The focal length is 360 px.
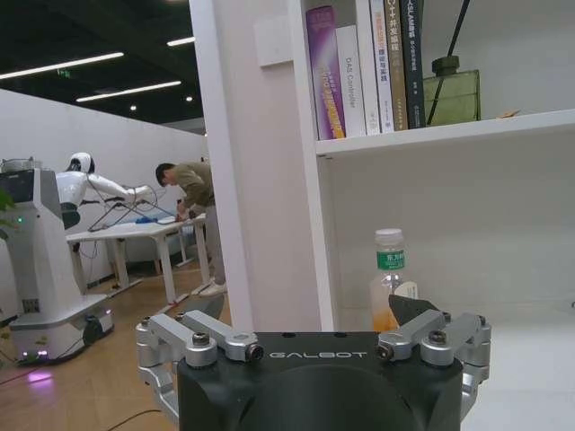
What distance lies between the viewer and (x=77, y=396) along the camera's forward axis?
191.8 centimetres

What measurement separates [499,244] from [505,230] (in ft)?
0.099

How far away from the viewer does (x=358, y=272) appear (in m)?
0.762

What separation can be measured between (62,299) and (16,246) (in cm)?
44.5

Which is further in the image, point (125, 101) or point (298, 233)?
point (125, 101)

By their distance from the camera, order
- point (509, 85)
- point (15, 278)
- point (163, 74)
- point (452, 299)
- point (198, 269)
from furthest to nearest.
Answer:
1. point (163, 74)
2. point (198, 269)
3. point (15, 278)
4. point (452, 299)
5. point (509, 85)

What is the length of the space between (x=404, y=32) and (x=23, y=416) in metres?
2.379

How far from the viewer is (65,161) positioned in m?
3.921

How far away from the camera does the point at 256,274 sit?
2.669 ft

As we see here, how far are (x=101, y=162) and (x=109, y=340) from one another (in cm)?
269.2

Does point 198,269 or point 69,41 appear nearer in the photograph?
point 198,269

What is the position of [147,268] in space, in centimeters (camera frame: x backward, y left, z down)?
(-458.2, 183.4, 62.3)

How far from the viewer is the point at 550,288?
0.692 m

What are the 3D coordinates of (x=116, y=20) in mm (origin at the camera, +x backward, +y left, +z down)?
(-4903, 2414, -2799)

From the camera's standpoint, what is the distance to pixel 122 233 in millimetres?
3152

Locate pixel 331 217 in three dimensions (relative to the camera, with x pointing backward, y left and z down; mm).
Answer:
(-702, -85, -5)

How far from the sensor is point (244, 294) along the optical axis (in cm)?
81.5

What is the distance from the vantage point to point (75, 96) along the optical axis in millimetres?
5493

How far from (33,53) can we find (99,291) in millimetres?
4646

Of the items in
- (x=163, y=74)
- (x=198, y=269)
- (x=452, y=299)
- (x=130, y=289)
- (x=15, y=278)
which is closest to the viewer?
(x=452, y=299)

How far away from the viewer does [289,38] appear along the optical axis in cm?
72.3

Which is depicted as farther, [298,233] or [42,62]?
[42,62]

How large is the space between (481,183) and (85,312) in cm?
268.9
